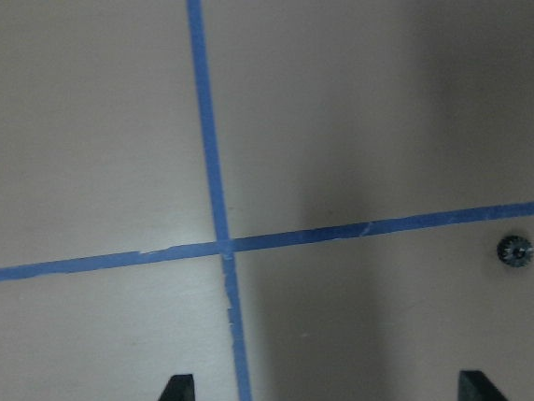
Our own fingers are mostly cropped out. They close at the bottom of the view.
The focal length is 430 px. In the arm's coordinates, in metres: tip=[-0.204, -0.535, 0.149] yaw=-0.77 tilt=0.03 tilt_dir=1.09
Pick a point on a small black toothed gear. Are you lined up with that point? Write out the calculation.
Small black toothed gear: pixel (514, 250)
Going straight down, the gripper lands at: (310, 284)
Error right in the image ~ 0.148 m
Error up in the image ~ 0.022 m
Image right, in the arm's axes = (cos(yaw), sin(yaw)) = (cos(-0.77), sin(-0.77)) = (0.718, -0.696)
Image up, in the arm's axes = (-sin(yaw), cos(yaw)) = (0.696, 0.718)
Move = error right * image right + error up * image up = 0.148 * (0.718, -0.696) + 0.022 * (0.696, 0.718) = (0.122, -0.087) m
Goal = tip + move = (-0.204, -0.535) + (0.122, -0.087) = (-0.082, -0.622) m
Distance to move = sqrt(0.122**2 + (-0.087)**2) = 0.150 m
Lined up (within 0.02 m)? 0.150 >= 0.02, so no
